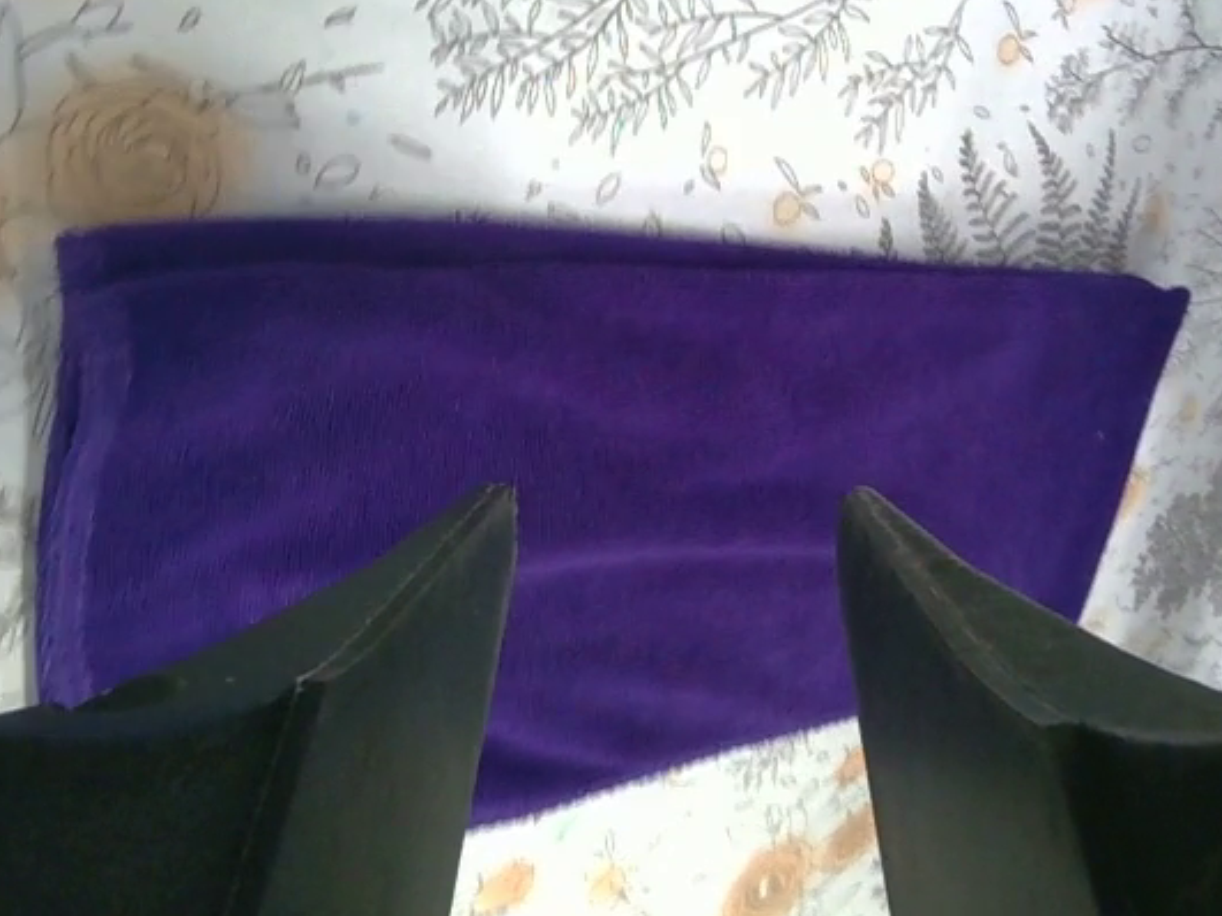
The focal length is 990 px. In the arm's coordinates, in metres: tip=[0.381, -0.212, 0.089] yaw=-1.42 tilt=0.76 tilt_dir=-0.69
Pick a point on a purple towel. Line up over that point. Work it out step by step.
Purple towel: at (330, 367)
Spot straight below the gripper: (463, 353)
Offset right in the picture ~ -0.027 m
Offset up in the picture ~ 0.003 m
Picture right, in the arm's axes = (cos(yaw), sin(yaw)) = (cos(-1.42), sin(-1.42)) = (0.150, -0.989)
Picture up, in the arm's axes = (-sin(yaw), cos(yaw)) = (0.989, 0.150)
Move = offset right * picture right + offset up * picture up = -0.027 * (0.150, -0.989) + 0.003 * (0.989, 0.150) = (-0.001, 0.027) m
Goal = tip + move = (0.381, -0.212) + (-0.001, 0.027) = (0.380, -0.185) m
Length of the move = sqrt((-0.001)**2 + 0.027**2) = 0.027 m
Lined up already (within 0.02 m)? 0.027 >= 0.02, so no
